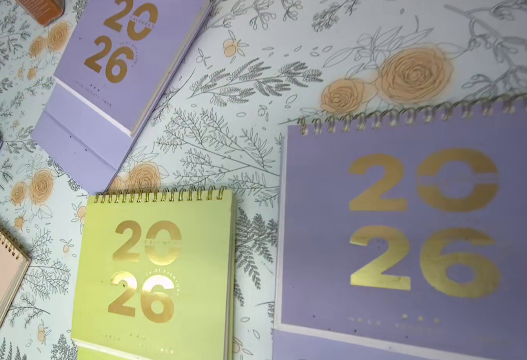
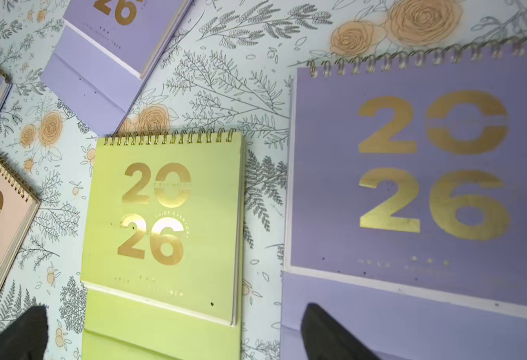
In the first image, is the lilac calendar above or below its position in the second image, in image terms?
below
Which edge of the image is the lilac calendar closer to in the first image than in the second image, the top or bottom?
bottom
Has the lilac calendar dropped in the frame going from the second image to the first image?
yes
